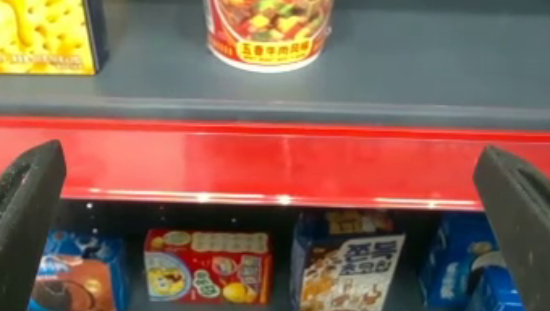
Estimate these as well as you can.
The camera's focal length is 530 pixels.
[request] Can you tell how far the spot at pixel 146,33 is from the camera, in centimeters? Return JSON.
[reply] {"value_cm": 32.8}
[request] What's the distance to the spot at pixel 214,240 from the camera position, in centimeters? Return JSON.
[reply] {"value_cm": 59.9}
[request] From where this photo was taken, how far away is the spot at pixel 368,8, in centimeters? Return JSON.
[reply] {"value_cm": 37.5}
[request] how far is it the spot at pixel 368,8 to the spot at pixel 214,240
(in centimeters) Return JSON.
[reply] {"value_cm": 32.6}
[request] Could you work out the distance between the spot at pixel 80,141 and the spot at pixel 469,54, in centimeters? Return JSON.
[reply] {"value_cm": 23.0}
